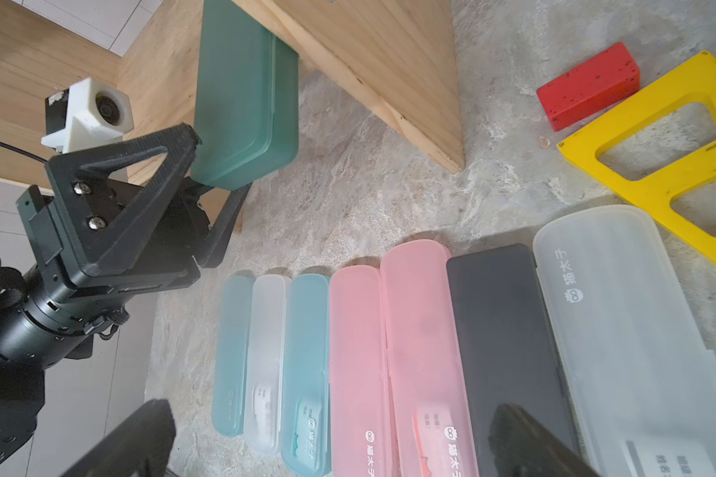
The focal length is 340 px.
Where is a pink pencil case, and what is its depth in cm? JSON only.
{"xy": [362, 428], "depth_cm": 35.4}
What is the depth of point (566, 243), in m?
0.264
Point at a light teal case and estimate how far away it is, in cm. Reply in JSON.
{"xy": [306, 437], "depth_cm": 40.6}
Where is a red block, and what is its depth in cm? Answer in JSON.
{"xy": [603, 80], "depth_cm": 25.2}
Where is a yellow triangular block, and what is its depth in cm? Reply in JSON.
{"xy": [666, 184], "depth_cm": 23.0}
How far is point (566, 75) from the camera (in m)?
0.268
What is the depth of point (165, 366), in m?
0.697
